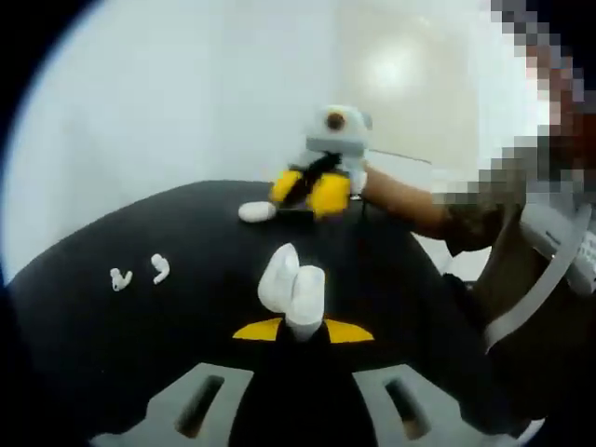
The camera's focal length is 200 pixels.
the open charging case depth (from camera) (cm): 11.1
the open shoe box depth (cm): not found
